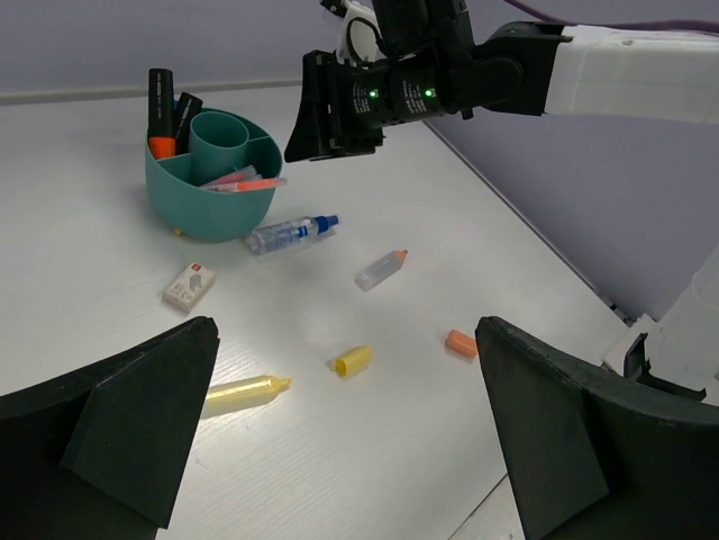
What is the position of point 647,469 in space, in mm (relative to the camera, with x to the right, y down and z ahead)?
(41, 27, 62)

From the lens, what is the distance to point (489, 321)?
0.465 feet

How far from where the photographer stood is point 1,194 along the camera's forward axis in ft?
1.519

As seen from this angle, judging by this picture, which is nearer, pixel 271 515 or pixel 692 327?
pixel 271 515

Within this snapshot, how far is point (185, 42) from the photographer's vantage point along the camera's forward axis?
671mm

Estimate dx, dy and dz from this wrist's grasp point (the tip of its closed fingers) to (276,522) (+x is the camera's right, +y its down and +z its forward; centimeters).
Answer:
(-6.8, 19.5, 22.5)

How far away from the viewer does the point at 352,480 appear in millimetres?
420

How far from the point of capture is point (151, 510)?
105 mm

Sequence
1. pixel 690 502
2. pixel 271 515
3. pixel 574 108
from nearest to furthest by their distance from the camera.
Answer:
pixel 690 502
pixel 574 108
pixel 271 515

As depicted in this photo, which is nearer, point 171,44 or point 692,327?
point 692,327

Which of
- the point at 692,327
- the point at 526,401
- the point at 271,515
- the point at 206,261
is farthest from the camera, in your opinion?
the point at 206,261

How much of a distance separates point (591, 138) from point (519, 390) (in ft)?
2.548

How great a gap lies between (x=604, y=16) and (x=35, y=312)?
2.829ft

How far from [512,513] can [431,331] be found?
0.221 metres

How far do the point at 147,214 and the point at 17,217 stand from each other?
124 millimetres

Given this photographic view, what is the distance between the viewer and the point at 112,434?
89mm

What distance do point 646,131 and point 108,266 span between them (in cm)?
78.3

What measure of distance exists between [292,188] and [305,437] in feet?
1.161

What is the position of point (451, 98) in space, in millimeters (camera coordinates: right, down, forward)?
(75, -151, 373)

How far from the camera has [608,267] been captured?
2.609 ft

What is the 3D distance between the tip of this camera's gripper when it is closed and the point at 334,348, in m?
0.359

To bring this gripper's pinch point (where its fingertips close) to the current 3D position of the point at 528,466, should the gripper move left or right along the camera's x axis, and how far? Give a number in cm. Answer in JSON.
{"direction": "right", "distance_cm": 4.7}

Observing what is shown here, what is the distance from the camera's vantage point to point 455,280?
0.644 m

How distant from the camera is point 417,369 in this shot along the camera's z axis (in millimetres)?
525

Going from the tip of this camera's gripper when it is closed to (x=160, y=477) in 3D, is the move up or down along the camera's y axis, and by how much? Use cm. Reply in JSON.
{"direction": "down", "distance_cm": 3.4}

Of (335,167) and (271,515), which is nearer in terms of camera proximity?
(271,515)

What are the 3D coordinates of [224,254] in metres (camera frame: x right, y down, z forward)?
(-0.164, -0.026, 0.521)
